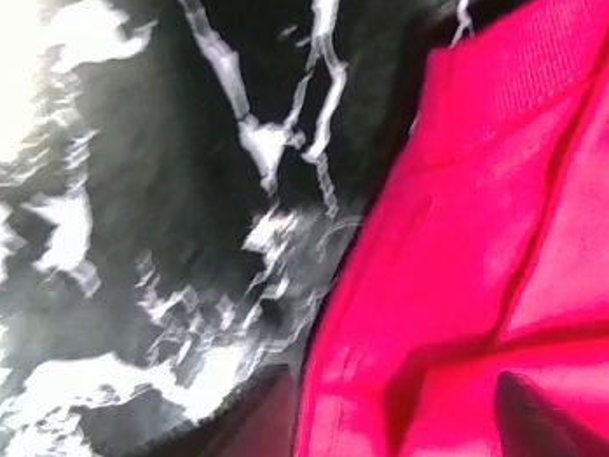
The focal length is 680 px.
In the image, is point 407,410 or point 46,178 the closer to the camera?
point 46,178

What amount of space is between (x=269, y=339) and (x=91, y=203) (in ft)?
0.16

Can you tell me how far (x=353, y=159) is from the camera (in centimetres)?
13.3

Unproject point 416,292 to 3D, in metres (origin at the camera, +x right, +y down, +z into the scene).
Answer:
(0.024, 0.013, 0.142)

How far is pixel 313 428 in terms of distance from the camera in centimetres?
16.3

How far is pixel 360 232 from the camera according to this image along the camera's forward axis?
14.2 cm

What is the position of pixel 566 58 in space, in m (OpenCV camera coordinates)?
(0.046, -0.030, 0.119)

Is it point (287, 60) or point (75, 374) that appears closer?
point (287, 60)

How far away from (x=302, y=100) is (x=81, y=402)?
0.286 feet

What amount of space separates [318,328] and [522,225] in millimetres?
52

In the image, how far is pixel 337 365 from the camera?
0.15 meters

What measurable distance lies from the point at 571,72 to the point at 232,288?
0.261 ft

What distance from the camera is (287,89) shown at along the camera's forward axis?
0.409ft

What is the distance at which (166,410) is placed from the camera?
0.16 metres

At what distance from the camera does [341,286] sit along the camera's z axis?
149mm

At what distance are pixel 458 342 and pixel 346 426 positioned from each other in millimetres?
35

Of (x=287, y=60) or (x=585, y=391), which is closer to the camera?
(x=287, y=60)

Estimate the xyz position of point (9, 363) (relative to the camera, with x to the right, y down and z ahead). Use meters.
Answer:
(-0.062, 0.029, 0.152)

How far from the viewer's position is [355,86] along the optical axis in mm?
125

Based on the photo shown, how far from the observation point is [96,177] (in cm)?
13.1
